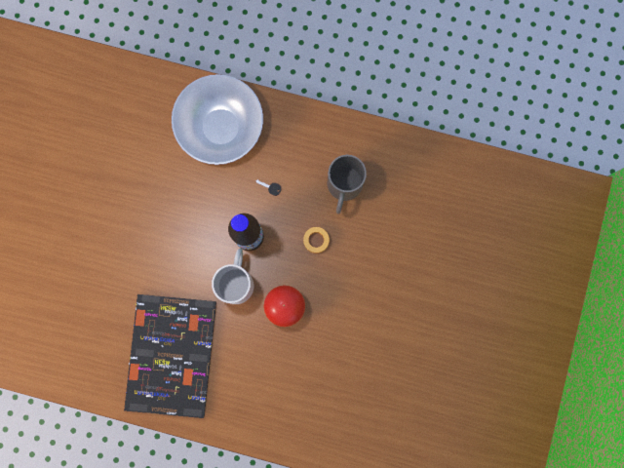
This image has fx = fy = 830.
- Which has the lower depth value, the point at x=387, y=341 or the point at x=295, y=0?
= point at x=387, y=341
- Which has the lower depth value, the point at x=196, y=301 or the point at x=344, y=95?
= point at x=196, y=301
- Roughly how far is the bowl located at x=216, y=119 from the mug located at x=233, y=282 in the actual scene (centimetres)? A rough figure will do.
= 34
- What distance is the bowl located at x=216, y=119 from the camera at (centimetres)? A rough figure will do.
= 173
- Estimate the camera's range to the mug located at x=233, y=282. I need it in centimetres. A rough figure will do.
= 170
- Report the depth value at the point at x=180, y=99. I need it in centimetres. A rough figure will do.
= 168
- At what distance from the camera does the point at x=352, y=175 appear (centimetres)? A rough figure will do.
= 172
